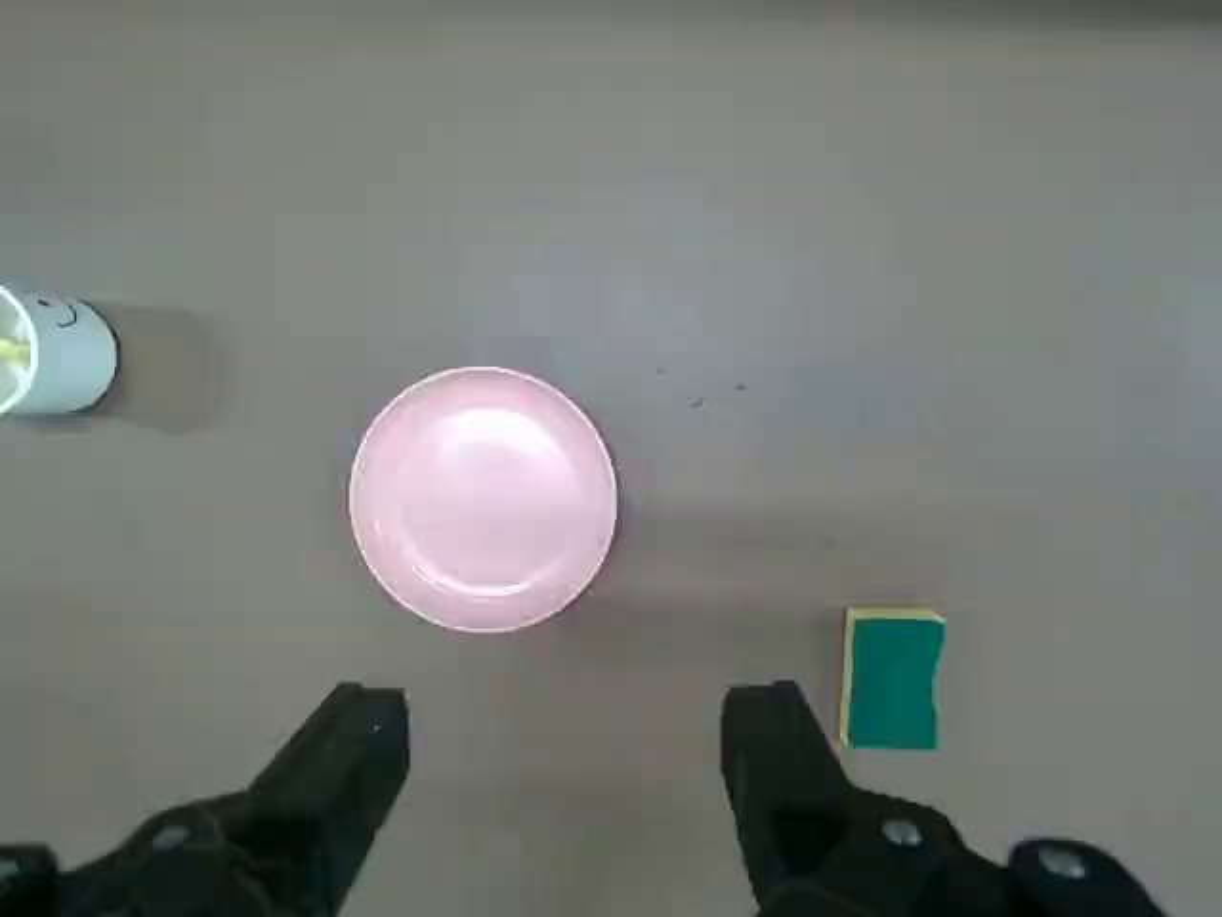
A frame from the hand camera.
When packing a bag, which of the small green-and-yellow sponge block near (892, 644) or the pink plate near (482, 488) is the bulkier item to fit in? Answer: the pink plate
If someone wrote a plus sign in front of their answer for the length of the pink plate near (482, 488) minus the length of the small green-and-yellow sponge block near (892, 644), did they err? Answer: no
If this photo were rotated a quarter turn anticlockwise, which part would the small green-and-yellow sponge block near (892, 644) end up in, bottom or top? Answer: top
